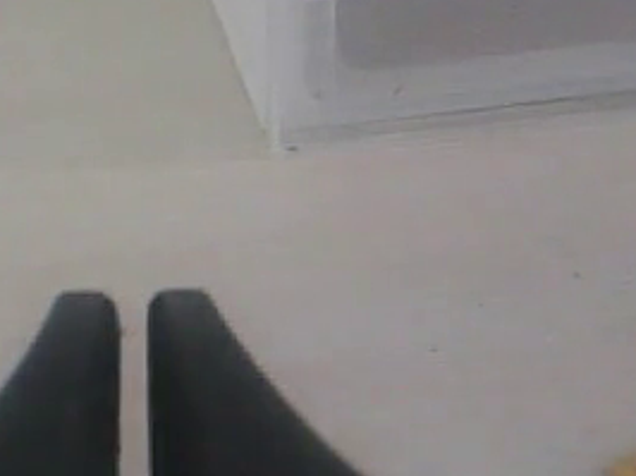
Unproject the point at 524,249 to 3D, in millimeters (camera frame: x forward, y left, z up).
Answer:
(446, -73, -3)

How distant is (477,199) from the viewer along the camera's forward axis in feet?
1.540

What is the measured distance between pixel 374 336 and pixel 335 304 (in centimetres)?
1.9

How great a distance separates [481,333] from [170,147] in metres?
0.154

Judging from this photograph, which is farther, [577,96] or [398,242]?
[577,96]

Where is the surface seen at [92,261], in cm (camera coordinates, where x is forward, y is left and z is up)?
(42.9, 8.2, -0.9)

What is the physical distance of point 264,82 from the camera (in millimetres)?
486

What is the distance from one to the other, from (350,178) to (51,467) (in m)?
0.400

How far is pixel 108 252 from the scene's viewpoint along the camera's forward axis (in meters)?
0.433

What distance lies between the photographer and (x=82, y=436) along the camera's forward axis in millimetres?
87

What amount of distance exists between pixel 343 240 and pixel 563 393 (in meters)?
0.097

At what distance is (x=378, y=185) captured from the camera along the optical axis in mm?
474

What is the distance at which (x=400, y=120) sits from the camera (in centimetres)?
50.1

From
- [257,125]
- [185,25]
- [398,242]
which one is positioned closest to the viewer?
[398,242]

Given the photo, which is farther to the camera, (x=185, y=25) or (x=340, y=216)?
(x=185, y=25)

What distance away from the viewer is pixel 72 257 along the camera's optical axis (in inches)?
16.93

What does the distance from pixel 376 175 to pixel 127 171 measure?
0.328 feet

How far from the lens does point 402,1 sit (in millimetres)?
473

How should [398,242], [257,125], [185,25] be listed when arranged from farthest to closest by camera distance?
[185,25] → [257,125] → [398,242]

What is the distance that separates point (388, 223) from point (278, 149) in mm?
63

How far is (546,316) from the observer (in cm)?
41.9

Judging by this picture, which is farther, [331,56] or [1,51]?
[1,51]

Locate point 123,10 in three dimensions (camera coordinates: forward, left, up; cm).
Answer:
(58.4, 9.8, 11.5)
